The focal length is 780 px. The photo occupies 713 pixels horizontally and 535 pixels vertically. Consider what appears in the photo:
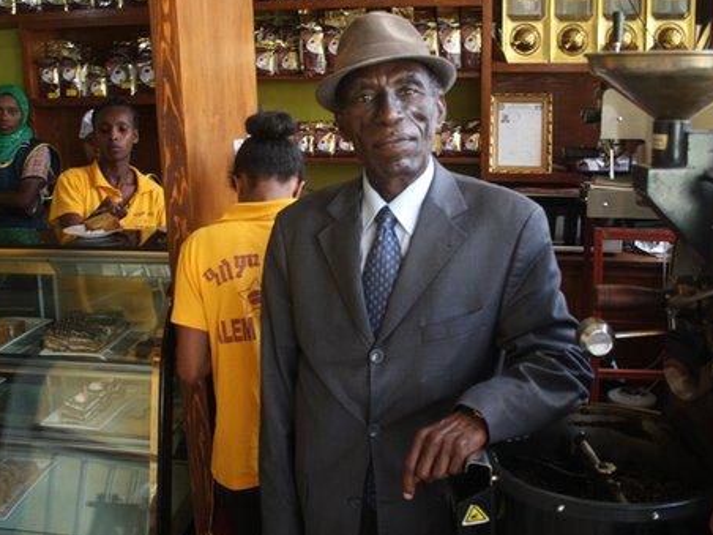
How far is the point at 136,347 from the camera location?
83.6 inches

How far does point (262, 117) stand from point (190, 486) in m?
1.06

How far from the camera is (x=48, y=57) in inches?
162

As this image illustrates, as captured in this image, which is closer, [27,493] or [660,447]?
[660,447]

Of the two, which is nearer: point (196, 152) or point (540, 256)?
point (540, 256)

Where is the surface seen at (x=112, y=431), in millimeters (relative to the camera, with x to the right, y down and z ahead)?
(-660, 446, 2160)

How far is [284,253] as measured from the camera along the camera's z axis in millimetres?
1362

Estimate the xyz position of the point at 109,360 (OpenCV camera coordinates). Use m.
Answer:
(-0.65, 0.25, 2.10)

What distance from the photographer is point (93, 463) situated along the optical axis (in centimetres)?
220

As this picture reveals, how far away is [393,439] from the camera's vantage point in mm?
1243

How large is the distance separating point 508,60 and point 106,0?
198cm

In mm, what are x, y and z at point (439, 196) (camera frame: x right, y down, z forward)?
(138, -118, 1287)

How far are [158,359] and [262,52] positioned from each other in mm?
2353

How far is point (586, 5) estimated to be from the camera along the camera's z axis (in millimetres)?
3526

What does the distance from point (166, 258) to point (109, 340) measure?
1.14ft

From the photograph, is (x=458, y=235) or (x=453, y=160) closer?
(x=458, y=235)

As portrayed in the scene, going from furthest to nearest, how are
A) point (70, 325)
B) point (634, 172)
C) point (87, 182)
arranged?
point (87, 182)
point (70, 325)
point (634, 172)

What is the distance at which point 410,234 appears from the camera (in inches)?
50.4

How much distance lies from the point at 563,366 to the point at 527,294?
5.1 inches

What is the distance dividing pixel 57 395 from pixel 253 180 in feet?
2.88

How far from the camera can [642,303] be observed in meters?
1.24

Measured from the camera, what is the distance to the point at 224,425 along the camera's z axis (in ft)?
6.12

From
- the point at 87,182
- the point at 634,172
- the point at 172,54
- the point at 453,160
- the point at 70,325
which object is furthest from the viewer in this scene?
the point at 453,160
